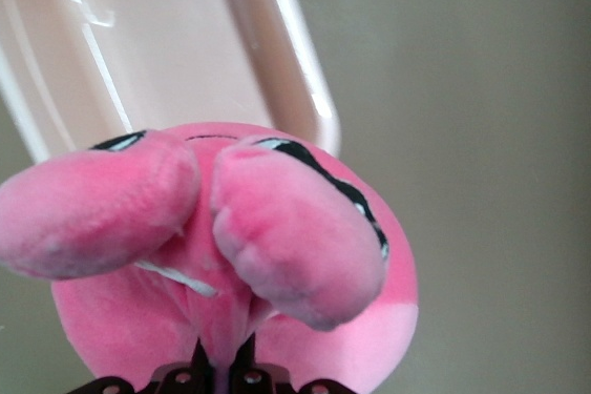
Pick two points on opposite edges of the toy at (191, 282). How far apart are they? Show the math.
Real size ≈ 13.3 cm
Edges: (92, 370), (334, 158)
Apparent size = √((334 - 92)² + (370 - 158)²) = 322 px
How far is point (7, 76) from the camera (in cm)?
30.5
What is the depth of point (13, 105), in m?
0.307
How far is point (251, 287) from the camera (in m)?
0.121
